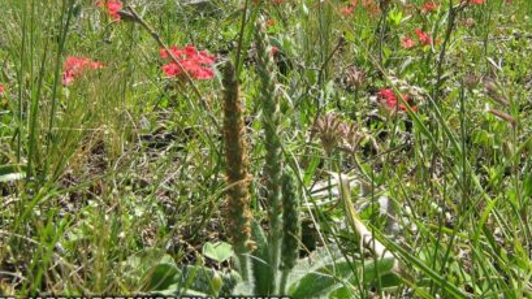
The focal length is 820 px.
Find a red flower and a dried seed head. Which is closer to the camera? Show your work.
Red flower: pixel (187, 63), depth ≈ 56.3 cm
Dried seed head: pixel (236, 164), depth ≈ 41.1 cm
Compare the depths: 41.1 < 56.3
Answer: dried seed head
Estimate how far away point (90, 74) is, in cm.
57.8
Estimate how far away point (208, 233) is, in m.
0.513
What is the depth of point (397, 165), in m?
0.593
